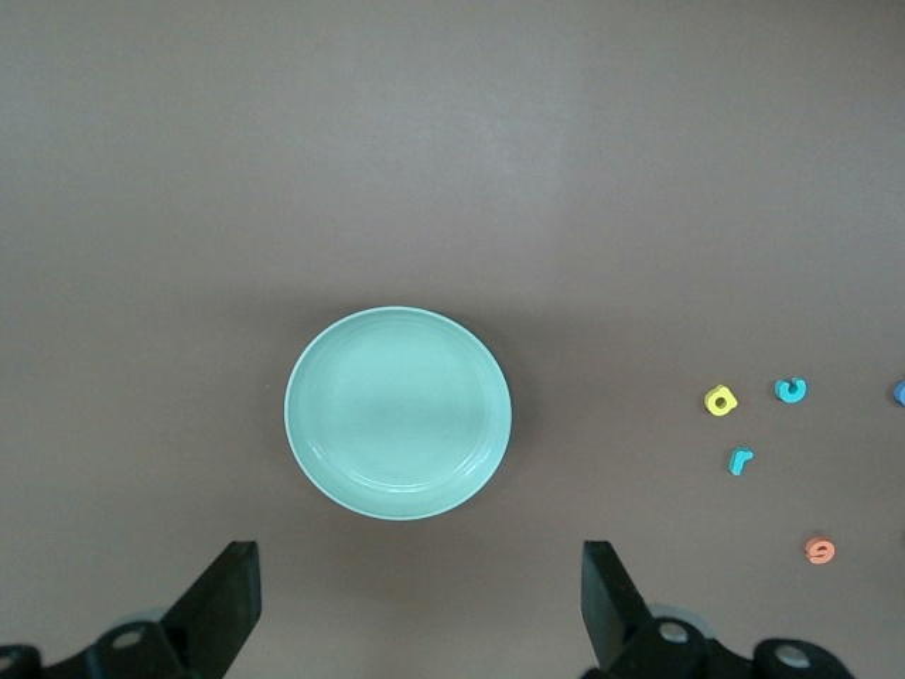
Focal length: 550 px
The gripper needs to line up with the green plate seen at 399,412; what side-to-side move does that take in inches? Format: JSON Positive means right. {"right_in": -1.7}
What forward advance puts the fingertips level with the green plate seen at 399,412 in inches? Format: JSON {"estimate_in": 13.2}
